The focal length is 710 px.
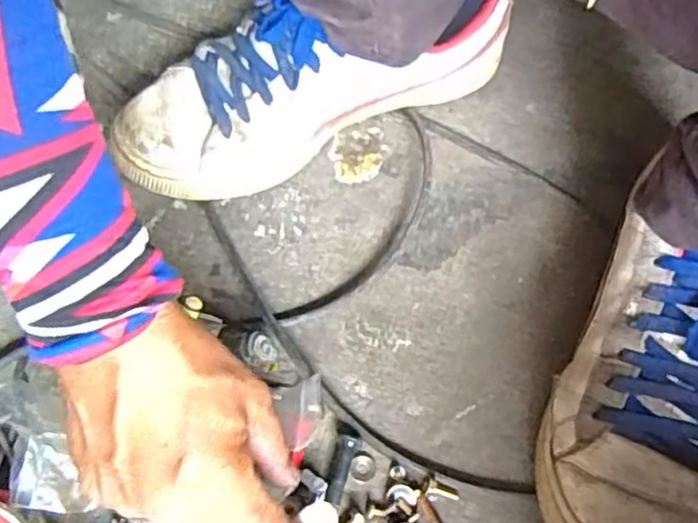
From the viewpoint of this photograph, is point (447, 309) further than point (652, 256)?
Yes

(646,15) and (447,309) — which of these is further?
(447,309)

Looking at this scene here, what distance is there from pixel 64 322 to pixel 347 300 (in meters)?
0.20

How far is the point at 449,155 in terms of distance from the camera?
1.707ft

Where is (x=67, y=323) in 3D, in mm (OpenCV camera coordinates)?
(-112, 25, 281)

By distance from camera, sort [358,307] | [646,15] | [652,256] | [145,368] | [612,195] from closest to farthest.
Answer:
1. [145,368]
2. [646,15]
3. [652,256]
4. [358,307]
5. [612,195]

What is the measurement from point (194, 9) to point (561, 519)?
1.532 feet

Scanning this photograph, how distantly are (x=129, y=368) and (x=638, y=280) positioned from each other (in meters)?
0.26

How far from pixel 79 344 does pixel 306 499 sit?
0.517ft

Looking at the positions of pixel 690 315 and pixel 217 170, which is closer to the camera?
pixel 690 315

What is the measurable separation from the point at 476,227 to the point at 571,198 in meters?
0.07

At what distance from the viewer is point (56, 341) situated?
28.5 cm

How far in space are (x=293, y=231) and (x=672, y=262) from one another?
0.23 meters

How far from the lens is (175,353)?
0.955ft

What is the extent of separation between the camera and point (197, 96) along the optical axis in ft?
1.58

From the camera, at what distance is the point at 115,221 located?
0.920 ft

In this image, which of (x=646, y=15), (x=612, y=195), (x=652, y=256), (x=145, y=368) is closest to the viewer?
(x=145, y=368)

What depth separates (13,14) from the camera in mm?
248

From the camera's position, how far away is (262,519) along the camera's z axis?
0.30 meters

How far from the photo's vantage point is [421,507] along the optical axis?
1.225 ft

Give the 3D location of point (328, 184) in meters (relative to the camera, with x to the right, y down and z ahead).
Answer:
(-0.015, -0.049, 0.503)

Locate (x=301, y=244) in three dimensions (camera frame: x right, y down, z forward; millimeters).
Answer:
(-32, -9, 475)

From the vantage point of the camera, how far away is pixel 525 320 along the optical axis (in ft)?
1.47
